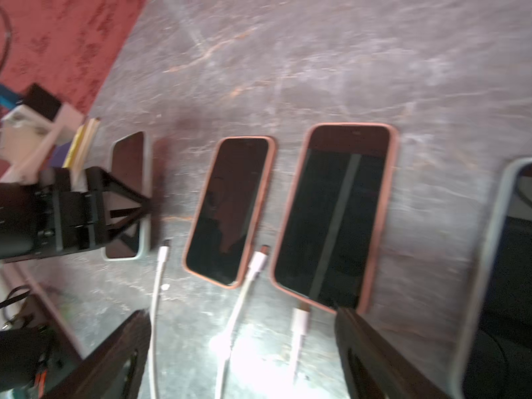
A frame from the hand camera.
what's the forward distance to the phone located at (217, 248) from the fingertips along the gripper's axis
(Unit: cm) 12.3 cm
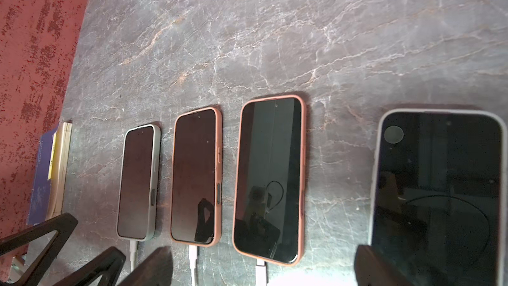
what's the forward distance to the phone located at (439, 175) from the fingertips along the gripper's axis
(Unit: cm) 6.6 cm
